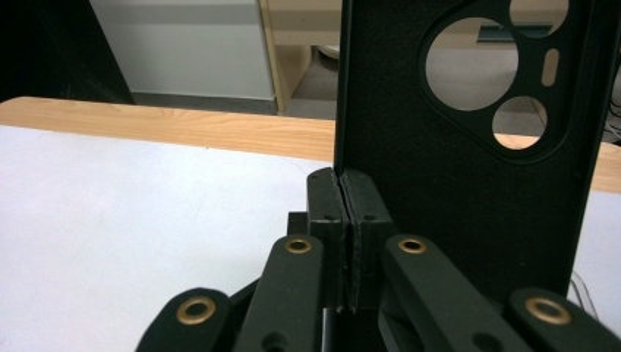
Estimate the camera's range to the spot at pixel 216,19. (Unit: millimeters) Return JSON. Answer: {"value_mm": 1293}
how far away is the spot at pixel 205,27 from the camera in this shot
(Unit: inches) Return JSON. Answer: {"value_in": 52.2}
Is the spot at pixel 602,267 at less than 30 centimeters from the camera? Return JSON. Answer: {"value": true}
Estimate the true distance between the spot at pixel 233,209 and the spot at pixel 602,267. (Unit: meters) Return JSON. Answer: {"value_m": 0.248}
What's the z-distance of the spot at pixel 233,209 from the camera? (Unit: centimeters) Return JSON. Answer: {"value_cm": 25.4}
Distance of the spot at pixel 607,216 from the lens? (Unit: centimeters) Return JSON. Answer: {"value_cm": 21.9}
